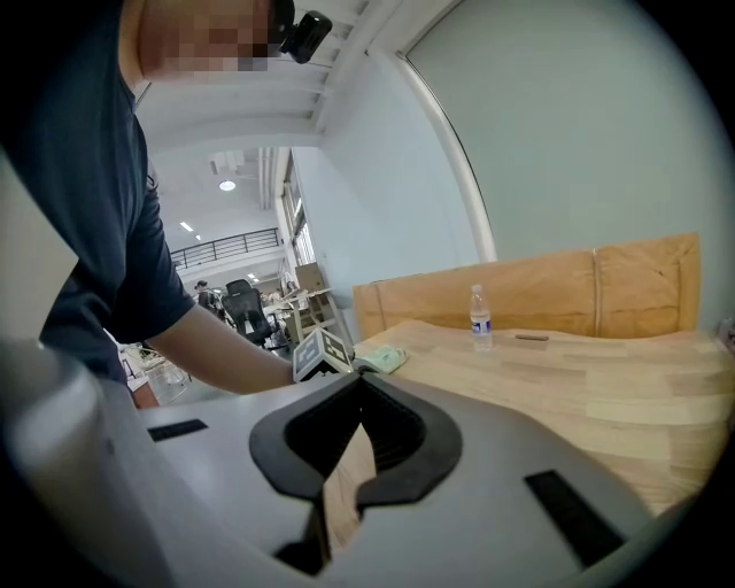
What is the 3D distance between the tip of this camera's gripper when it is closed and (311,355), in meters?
0.151

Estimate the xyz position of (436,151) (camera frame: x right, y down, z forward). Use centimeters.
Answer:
(35.1, -70.1, 69.6)

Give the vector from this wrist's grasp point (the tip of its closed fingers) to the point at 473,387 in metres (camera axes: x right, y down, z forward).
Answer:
(0.290, 0.205, 0.276)

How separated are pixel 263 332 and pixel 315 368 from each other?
2.234m

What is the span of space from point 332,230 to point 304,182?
1388mm

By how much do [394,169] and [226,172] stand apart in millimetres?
6758

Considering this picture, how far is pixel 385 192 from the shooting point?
3.625ft

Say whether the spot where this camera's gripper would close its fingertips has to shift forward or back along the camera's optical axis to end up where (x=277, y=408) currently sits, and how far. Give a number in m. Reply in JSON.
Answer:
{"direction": "back", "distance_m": 0.046}

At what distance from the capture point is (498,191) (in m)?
0.665

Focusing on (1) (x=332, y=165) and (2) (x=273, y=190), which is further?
(2) (x=273, y=190)

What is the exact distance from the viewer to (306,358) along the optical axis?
0.778 ft

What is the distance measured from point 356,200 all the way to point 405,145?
0.684m

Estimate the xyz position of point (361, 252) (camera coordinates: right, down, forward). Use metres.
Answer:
(-0.053, -0.357, 1.577)

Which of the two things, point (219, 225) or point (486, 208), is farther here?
point (219, 225)

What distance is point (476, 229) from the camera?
716 millimetres

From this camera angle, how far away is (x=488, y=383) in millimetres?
376

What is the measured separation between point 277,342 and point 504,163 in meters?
3.339

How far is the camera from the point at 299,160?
2.615 m

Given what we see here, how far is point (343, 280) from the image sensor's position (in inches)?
81.56

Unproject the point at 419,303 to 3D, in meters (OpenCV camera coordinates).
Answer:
(0.321, 0.080, 1.025)

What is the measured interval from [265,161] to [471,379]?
6.802m

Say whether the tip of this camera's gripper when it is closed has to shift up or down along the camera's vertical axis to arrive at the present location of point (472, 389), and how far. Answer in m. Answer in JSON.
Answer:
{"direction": "down", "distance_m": 0.207}

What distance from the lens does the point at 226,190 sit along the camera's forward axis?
4597mm

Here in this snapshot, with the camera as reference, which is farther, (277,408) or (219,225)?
(219,225)

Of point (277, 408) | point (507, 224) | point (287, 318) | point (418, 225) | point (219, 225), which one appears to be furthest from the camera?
point (219, 225)

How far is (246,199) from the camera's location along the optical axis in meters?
5.000

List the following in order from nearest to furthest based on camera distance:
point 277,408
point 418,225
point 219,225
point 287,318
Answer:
1. point 277,408
2. point 418,225
3. point 287,318
4. point 219,225
